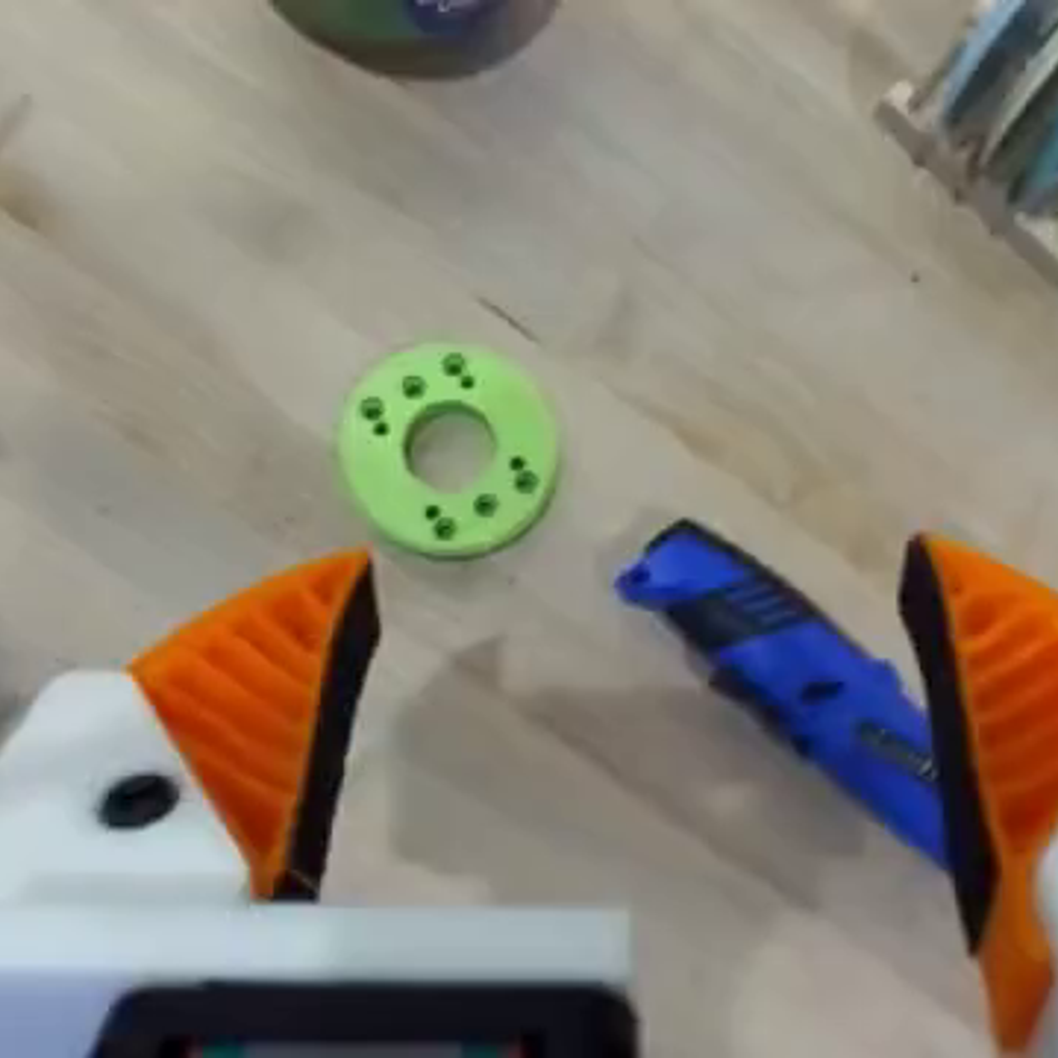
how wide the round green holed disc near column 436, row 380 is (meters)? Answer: 0.09 meters.
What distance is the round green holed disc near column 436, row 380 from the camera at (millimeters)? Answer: 440 millimeters.
